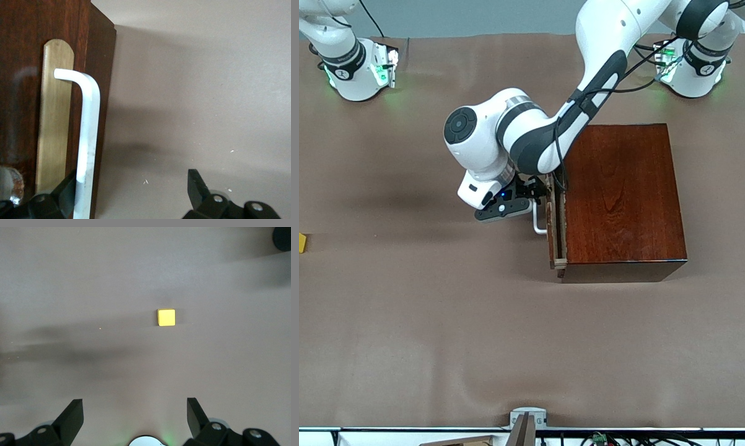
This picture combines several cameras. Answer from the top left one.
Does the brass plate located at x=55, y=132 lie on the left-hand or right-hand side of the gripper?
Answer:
Left
